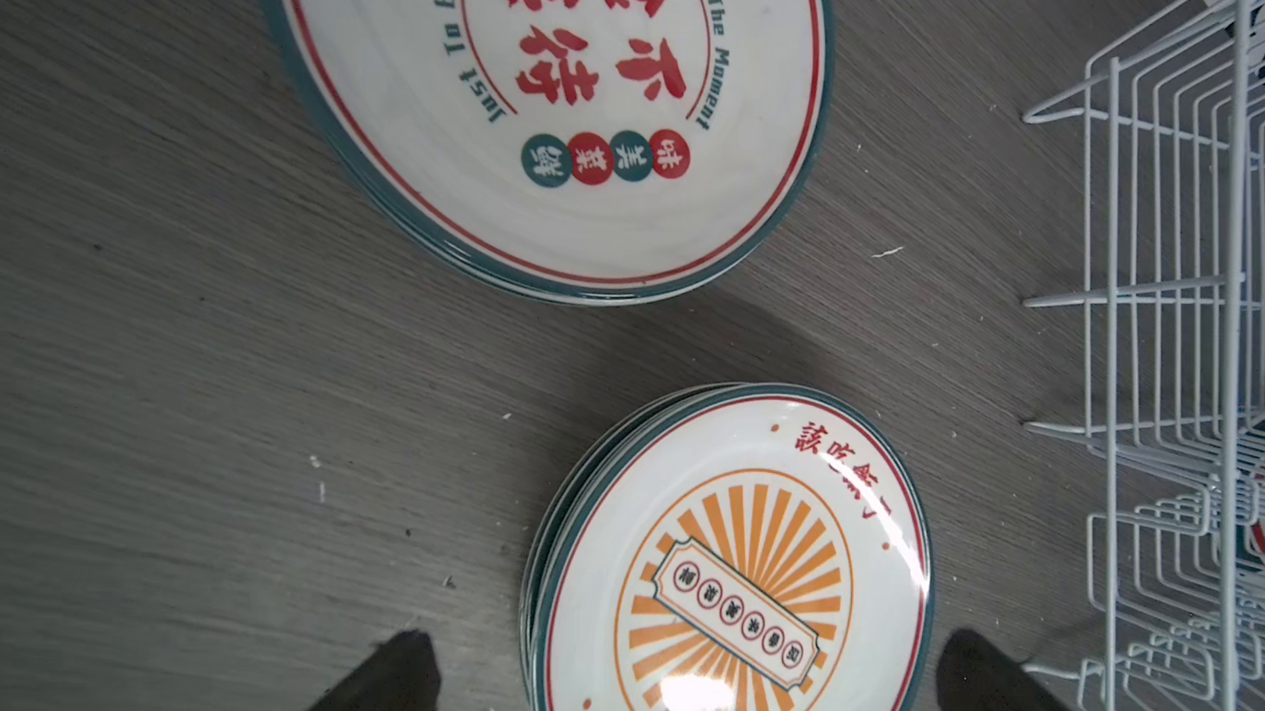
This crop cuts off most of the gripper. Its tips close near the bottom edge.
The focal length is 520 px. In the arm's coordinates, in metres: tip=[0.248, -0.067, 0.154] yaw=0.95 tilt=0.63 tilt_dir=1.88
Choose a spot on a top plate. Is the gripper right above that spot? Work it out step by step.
Top plate: at (564, 85)
Going straight down, the gripper lands at: (570, 535)
Gap right in the picture ≈ 0.000 m
Gap up in the picture ≈ 0.149 m
Picture right, in the arm's axes = (cos(yaw), sin(yaw)) = (cos(0.95), sin(0.95)) = (0.582, 0.813)
Picture up, in the arm's axes = (-sin(yaw), cos(yaw)) = (-0.813, 0.582)
Move = gap right × picture right + gap up × picture up = 0.000 × (0.582, 0.813) + 0.149 × (-0.813, 0.582) = (-0.121, 0.087) m
Target = tip + move = (0.248, -0.067) + (-0.121, 0.087) = (0.127, 0.020) m
Distance to move = √((-0.121)² + 0.087²) = 0.149 m
Lined up (within 0.02 m)? 0.149 ≥ 0.02, so no
